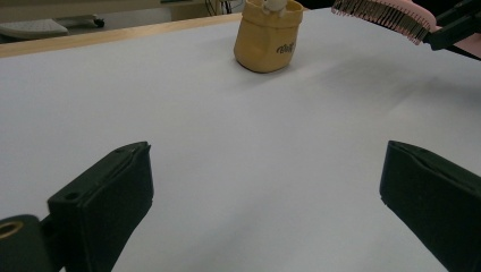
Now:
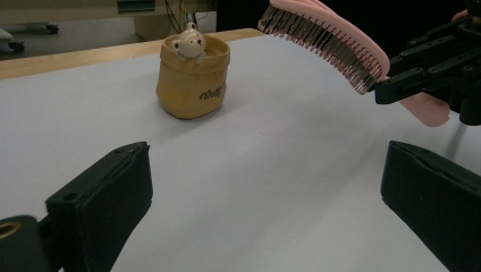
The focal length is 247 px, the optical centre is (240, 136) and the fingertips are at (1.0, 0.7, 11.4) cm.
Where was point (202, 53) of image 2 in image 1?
[284, 8]
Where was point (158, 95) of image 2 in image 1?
[235, 53]
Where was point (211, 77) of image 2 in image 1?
[288, 32]
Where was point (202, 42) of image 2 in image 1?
out of view
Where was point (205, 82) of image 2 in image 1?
[283, 36]
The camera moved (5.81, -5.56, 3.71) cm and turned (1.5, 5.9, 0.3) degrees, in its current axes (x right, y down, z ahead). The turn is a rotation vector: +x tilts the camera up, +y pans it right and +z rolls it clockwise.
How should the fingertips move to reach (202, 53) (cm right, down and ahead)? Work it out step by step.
Match in image 1: (284, 8)
Lens distortion: small
Corrected for the turn = (284, 8) rotated by (-1.5, -5.9, -0.3) degrees = (257, 17)
Disparity in x = 257 − 202 = 55 px
Pixels from centre = 257 − 240 = 17 px
Depth = (focal length × move right − pixels from centre × move ahead) / disparity = (247 × 5.81 − 17 × 3.71) / 55 = (1435.07 − 63.07) / 55 = 1372 / 55 = 24.9 cm
Right of the camera = (x − centre x) × depth / focal length = (202 − 240) × 24.9 / 247 = -3.8 cm
Down from the camera = (y − centre y) × depth / focal length = (53 − 136) × 24.9 / 247 = -8.4 cm
Offset = (right, down, depth) − fingertips = (-3.8, -8.4, 24.9) − (1.0, 0.7, 11.4) = (-4.8, -9.1, 13.5) cm
Would closing now pinch that exact spot? no
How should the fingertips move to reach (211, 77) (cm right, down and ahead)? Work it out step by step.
Match in image 1: (288, 32)
Lens distortion: small
Corrected for the turn = (288, 32) rotated by (-1.5, -5.9, -0.3) degrees = (261, 41)
Disparity in x = 261 − 211 = 50 px
Pixels from centre = 261 − 240 = 21 px
Depth = (focal length × move right − pixels from centre × move ahead) / disparity = (247 × 5.81 − 21 × 3.71) / 50 = (1435.07 − 77.91) / 50 = 1357.16 / 50 = 27.1 cm
Right of the camera = (x − centre x) × depth / focal length = (211 − 240) × 27.1 / 247 = -3.2 cm
Down from the camera = (y − centre y) × depth / focal length = (77 − 136) × 27.1 / 247 = -6.5 cm
Offset = (right, down, depth) − fingertips = (-3.2, -6.5, 27.1) − (1.0, 0.7, 11.4) = (-4.2, -7.2, 15.7) cm
Would closing now pinch that exact spot? no
